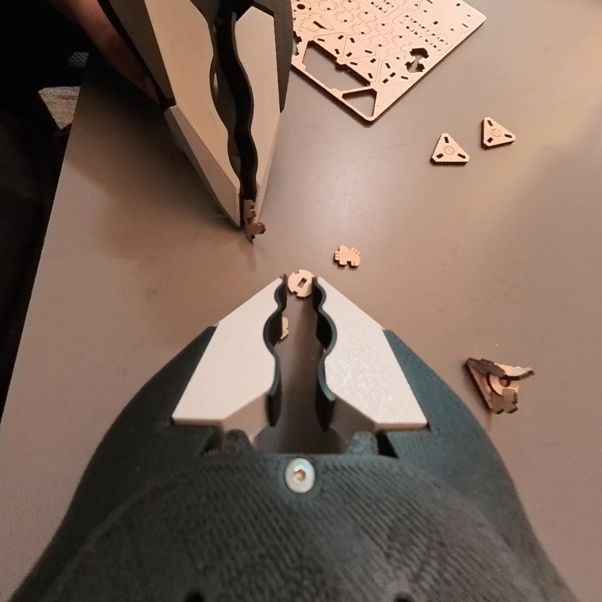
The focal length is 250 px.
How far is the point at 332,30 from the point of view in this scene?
214mm

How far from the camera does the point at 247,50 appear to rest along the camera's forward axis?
4.94 inches

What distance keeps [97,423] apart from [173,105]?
159 mm

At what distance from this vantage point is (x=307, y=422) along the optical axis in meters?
0.138

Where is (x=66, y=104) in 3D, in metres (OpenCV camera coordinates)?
(-0.181, -0.152, 0.195)

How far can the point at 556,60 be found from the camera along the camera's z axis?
0.770 feet

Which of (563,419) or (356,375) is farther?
(563,419)

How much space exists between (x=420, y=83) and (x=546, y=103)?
0.113 meters

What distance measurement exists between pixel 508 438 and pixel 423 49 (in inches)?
12.06

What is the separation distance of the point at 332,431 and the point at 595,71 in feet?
1.300

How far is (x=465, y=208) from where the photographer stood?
0.603 feet

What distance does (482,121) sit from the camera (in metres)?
0.207

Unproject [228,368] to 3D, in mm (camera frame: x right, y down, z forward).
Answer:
(-22, 21, 78)

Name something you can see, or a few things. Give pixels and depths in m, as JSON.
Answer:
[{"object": "thin laser-cut plywood sheet", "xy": [391, 49], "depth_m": 0.214}, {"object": "plain grey tabletop", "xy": [423, 228], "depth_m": 0.176}, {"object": "partly assembled wooden model", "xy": [498, 384], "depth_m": 0.141}, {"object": "table", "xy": [391, 228], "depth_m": 0.174}, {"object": "small slotted wooden disc", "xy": [299, 284], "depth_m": 0.159}]

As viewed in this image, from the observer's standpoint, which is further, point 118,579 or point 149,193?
point 149,193

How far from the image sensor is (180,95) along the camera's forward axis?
11.4cm

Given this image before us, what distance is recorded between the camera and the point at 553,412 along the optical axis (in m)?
0.150

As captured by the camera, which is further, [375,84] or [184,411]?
[375,84]
